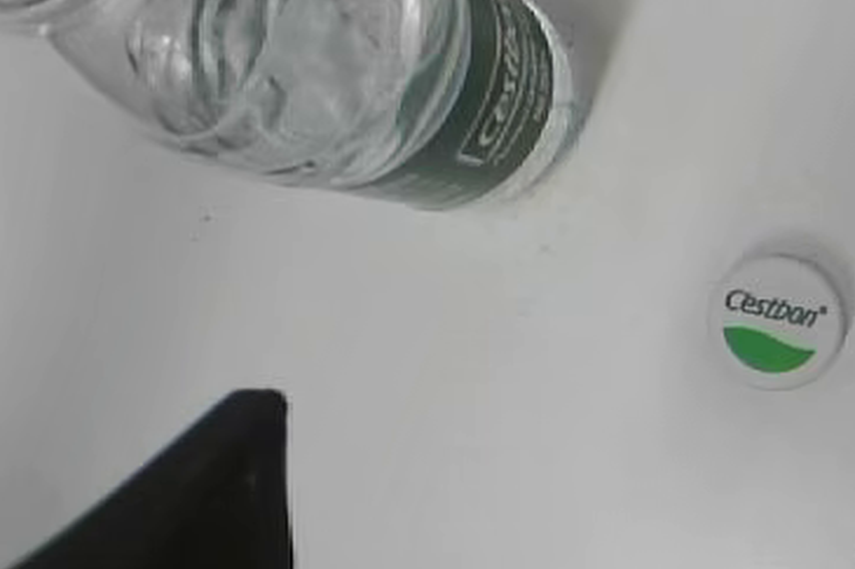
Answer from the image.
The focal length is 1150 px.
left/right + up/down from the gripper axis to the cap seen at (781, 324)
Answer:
right by 4.7 cm, down by 5.6 cm
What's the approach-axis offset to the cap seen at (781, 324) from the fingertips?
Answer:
13.3 cm
